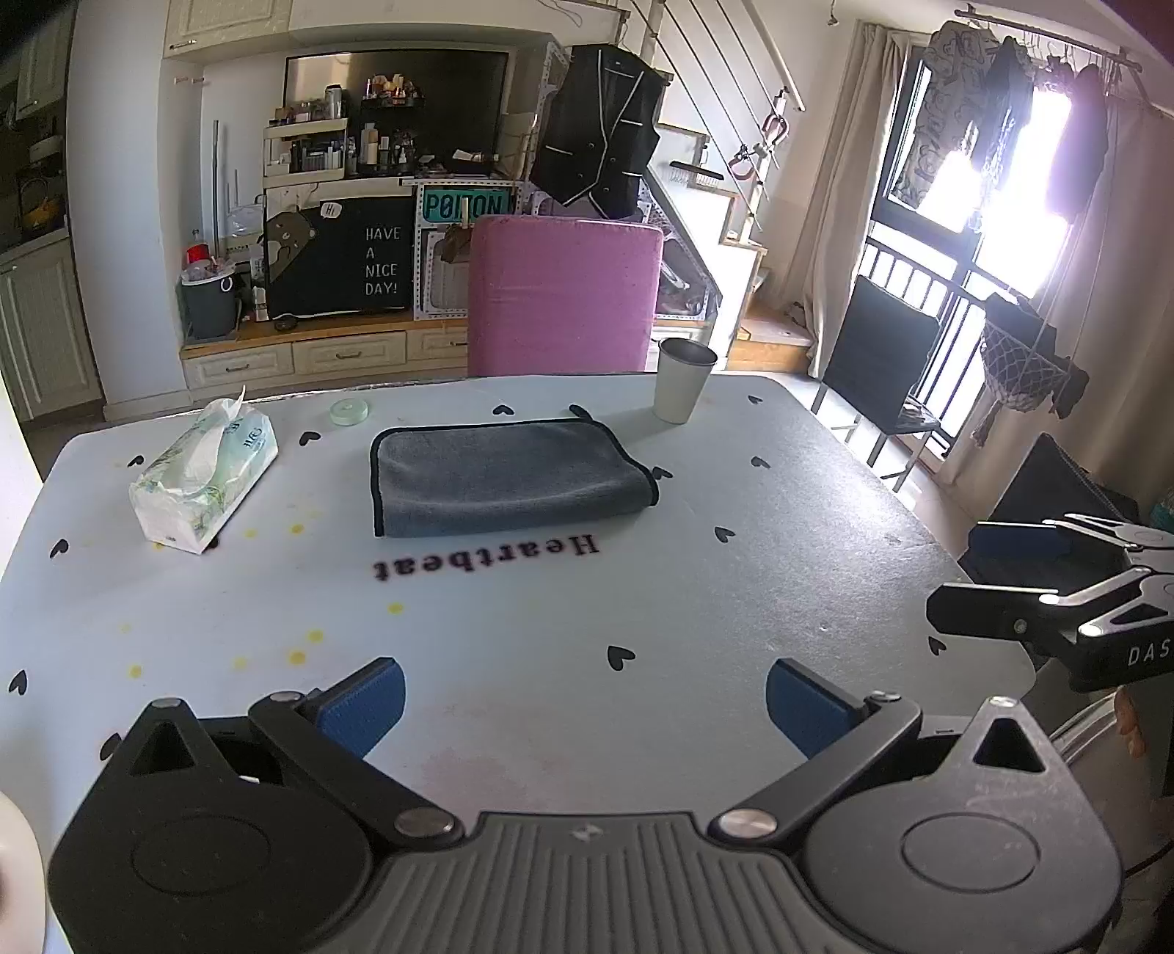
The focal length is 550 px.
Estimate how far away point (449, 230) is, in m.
1.821
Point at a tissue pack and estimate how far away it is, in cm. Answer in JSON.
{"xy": [202, 478], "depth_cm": 44.8}
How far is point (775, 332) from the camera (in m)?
2.806
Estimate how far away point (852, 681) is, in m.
0.473
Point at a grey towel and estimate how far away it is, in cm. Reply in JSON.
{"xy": [483, 478], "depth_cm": 59.1}
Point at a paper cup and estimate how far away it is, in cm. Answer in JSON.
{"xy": [687, 362], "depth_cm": 68.4}
